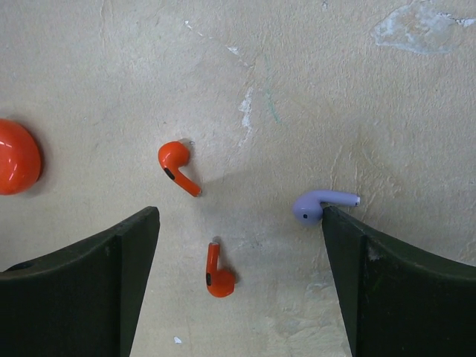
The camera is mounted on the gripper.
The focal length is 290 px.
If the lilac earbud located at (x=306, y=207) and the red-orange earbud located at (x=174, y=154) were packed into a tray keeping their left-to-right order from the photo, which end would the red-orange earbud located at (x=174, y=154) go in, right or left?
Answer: left
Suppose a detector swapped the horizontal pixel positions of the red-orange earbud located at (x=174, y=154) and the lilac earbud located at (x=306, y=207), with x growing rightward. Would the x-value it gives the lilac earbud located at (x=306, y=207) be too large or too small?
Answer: too small
